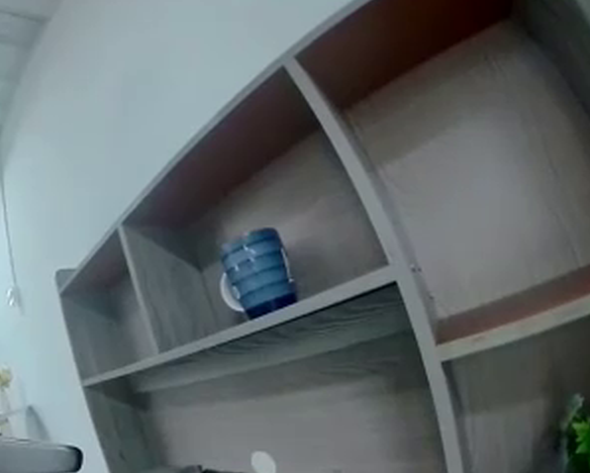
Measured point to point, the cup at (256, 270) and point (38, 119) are 137.2 cm apart.
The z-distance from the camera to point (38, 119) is 101.0 cm.
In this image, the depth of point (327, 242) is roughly 40.1 cm.
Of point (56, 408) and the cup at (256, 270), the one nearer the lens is the cup at (256, 270).
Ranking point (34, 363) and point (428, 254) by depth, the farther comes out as point (34, 363).
